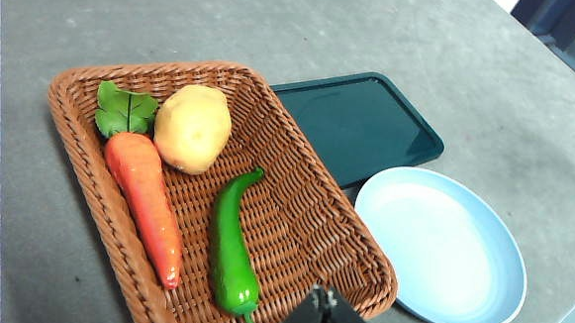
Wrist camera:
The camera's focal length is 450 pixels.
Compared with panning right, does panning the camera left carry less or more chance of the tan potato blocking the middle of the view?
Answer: more
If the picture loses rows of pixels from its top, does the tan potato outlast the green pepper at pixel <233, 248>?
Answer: no
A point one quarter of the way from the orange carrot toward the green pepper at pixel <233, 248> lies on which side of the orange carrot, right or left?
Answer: right
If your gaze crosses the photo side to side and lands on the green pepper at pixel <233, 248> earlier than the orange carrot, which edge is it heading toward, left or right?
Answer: left
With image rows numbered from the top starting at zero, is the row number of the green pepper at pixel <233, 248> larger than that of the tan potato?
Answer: yes
